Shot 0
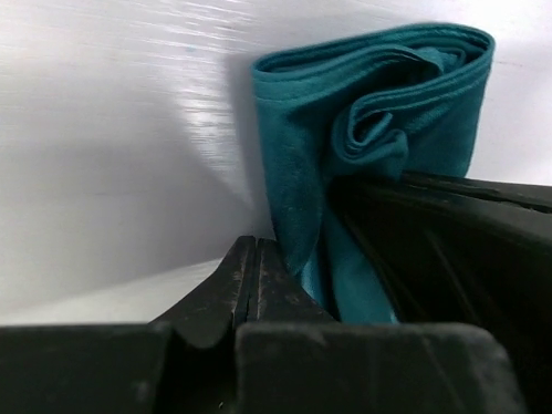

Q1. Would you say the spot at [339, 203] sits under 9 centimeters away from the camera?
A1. no

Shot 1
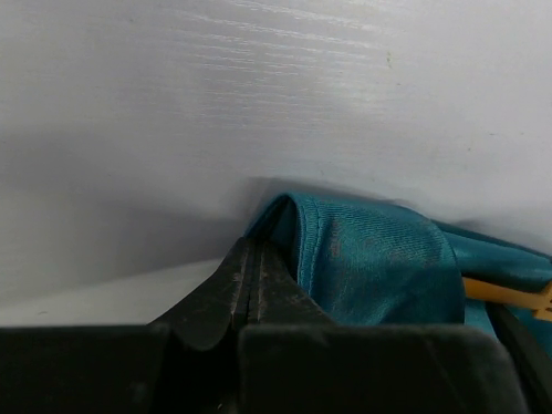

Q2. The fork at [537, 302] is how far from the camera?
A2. 21.5 centimeters

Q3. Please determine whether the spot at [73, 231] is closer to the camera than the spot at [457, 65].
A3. yes

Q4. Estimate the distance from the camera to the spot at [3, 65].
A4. 9.1 centimeters

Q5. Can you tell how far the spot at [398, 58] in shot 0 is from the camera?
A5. 11.9 centimeters

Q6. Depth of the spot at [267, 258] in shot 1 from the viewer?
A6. 12.0 centimeters

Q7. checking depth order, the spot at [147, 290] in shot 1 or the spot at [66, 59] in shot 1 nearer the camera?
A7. the spot at [66, 59] in shot 1

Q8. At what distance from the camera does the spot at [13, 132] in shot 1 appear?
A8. 10.0 centimeters

